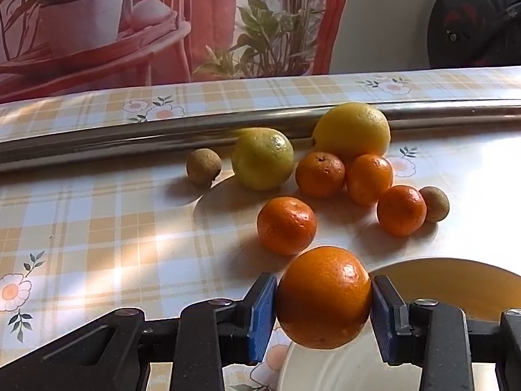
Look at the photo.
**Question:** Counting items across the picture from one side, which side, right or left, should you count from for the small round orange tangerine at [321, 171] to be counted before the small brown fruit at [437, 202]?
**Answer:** Left.

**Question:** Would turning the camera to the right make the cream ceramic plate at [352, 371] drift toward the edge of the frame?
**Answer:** No.

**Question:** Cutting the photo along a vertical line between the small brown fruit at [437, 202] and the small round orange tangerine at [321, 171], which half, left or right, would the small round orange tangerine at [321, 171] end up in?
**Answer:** Left.

